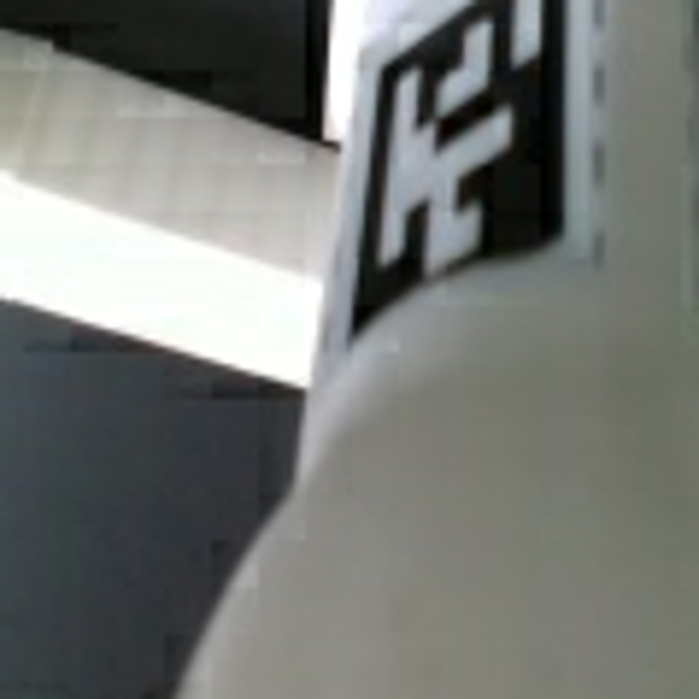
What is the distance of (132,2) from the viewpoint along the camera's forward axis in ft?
0.75

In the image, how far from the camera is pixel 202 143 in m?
0.23

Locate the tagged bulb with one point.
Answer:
(525, 355)

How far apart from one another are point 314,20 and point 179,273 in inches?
1.83

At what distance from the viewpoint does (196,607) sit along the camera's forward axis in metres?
0.32

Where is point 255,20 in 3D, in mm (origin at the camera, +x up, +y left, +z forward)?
(45, 22, 226)

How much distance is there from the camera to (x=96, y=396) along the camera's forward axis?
0.920 ft

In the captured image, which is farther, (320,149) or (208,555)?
(208,555)

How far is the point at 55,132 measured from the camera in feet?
0.73

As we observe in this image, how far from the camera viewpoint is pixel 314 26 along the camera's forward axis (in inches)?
8.86

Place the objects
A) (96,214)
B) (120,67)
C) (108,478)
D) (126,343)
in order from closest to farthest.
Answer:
(96,214), (120,67), (126,343), (108,478)

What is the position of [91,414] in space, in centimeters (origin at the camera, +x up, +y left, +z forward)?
(-1.0, 7.5, 28.3)

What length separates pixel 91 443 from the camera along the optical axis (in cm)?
28.8

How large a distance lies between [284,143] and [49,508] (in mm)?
115

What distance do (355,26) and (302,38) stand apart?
0.96 inches

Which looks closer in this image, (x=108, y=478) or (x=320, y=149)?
(x=320, y=149)

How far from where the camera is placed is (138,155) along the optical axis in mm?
224

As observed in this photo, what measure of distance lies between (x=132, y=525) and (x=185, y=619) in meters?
0.03
